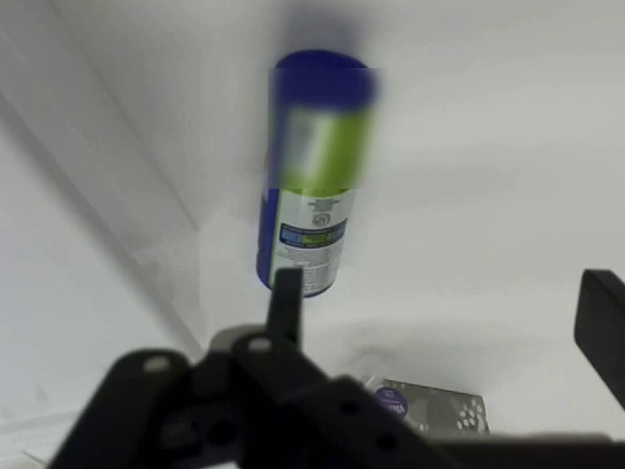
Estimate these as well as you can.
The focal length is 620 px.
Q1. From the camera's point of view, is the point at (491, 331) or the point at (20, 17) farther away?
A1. the point at (491, 331)

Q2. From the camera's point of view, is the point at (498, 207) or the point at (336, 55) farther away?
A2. the point at (498, 207)

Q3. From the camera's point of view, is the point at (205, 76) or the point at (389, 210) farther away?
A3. the point at (389, 210)

